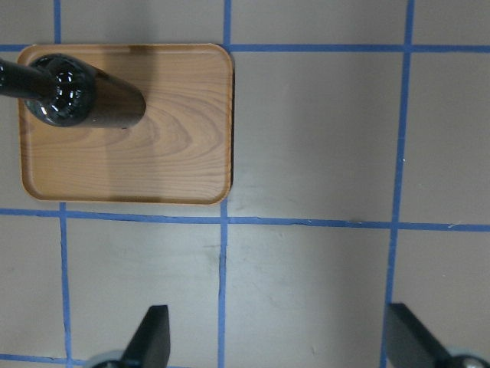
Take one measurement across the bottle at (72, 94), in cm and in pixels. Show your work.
True span ≈ 6.7 cm
Endpoints: (72, 126), (73, 58)
Span in pixels = sqrt((73 - 72)^2 + (126 - 58)^2) = 68 px
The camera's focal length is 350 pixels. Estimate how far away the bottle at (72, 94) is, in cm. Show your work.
Depth = focal length * true span / span in pixels = 350 * 6.7 / 68 = 34.5 cm
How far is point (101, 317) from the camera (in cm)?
54.6
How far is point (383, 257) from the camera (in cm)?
50.6
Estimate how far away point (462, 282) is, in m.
0.502
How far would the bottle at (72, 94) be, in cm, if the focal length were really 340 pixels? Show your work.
Depth = focal length * true span / span in pixels = 340 * 6.7 / 68 = 33.5 cm
